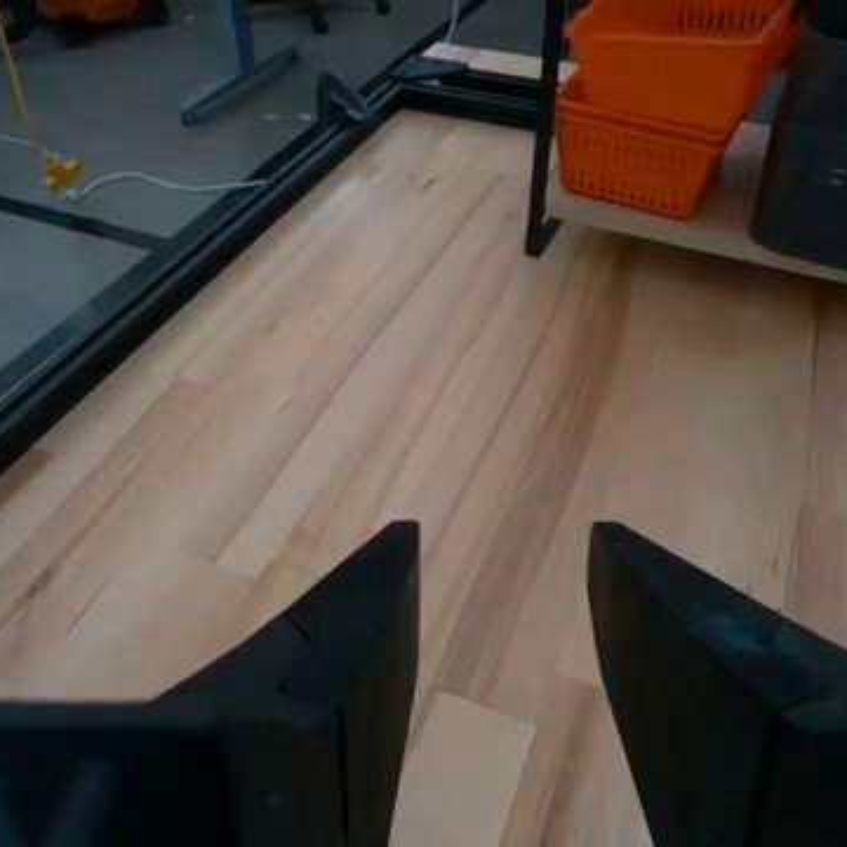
Which horizontal way, in image terms, does the orange basket located at <638, 163> need to be moved to align with the gripper? Format: JSON
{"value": "left"}
Hey, is the shelf board located at <716, 231> at most 0.9 m away from the gripper's fingertips if you measure in a straight line? Format: JSON
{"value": true}
